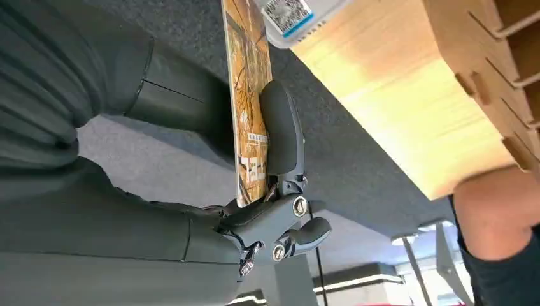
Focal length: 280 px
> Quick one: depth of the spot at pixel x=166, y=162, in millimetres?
approx. 1649 mm
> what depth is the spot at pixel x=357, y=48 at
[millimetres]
approx. 222 mm
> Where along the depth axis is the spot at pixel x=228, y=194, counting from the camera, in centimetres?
approx. 207.0 cm
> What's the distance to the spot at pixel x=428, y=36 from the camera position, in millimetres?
approx. 221 mm
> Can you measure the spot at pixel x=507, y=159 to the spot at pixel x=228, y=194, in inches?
approx. 71.5 in
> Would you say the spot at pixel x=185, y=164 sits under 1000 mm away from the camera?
no
